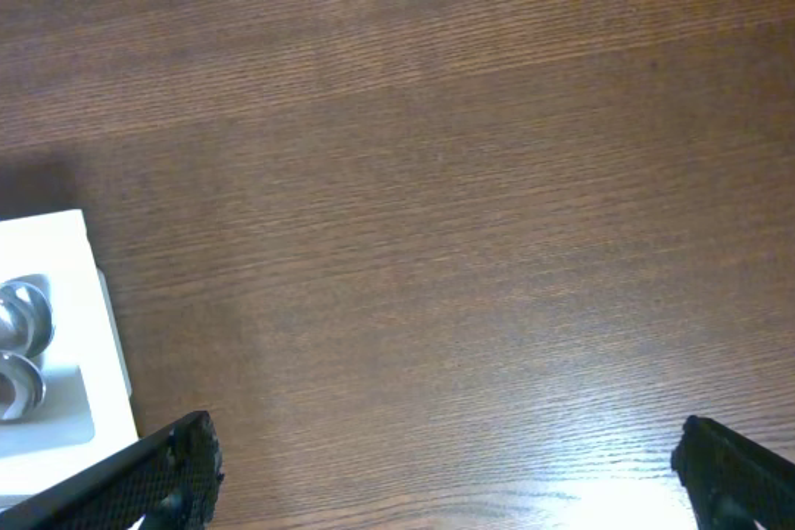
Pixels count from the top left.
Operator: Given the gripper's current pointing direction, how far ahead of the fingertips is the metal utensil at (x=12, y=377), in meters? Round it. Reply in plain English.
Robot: The fingertips would draw even with the metal utensil at (x=12, y=377) after a forward move of 0.13 m.
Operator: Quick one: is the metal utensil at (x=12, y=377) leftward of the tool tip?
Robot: yes
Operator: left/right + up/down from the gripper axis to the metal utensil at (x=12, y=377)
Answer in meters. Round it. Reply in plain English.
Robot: To center the metal utensil at (x=12, y=377) on the tool axis, the gripper moves 0.23 m left and 0.09 m down.
